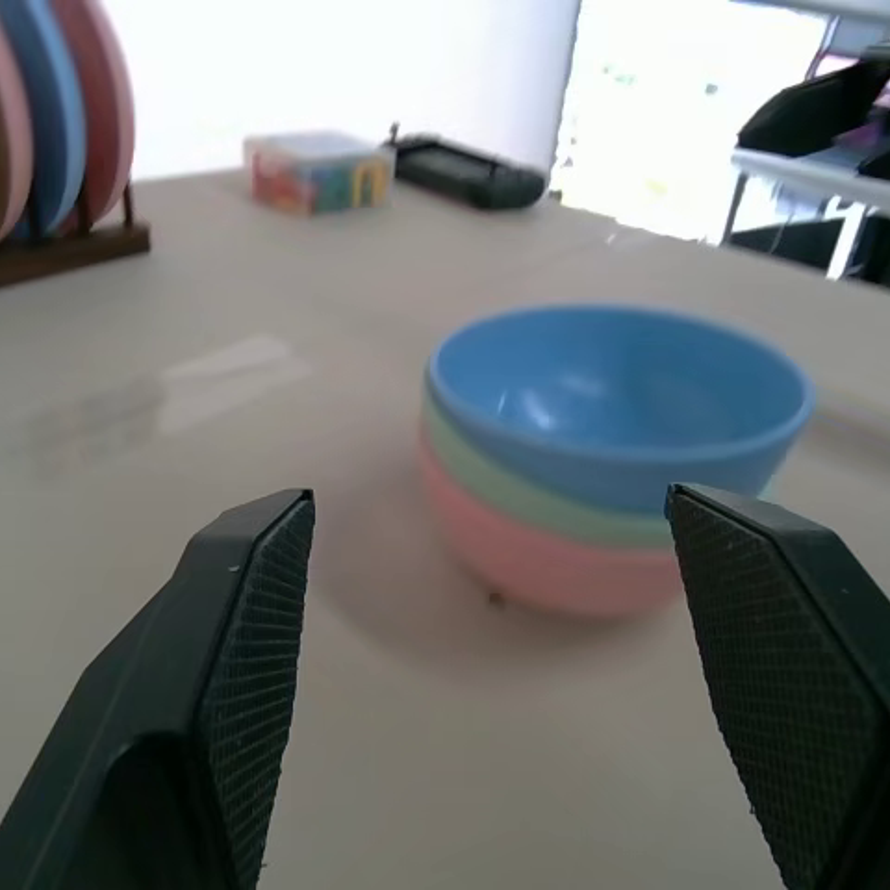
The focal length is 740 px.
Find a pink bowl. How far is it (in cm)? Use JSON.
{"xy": [551, 566], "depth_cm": 24.1}
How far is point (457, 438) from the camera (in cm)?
23.8
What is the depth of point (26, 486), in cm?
32.2
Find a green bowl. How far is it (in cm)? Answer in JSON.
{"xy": [521, 486], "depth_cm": 22.6}
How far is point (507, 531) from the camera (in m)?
0.239
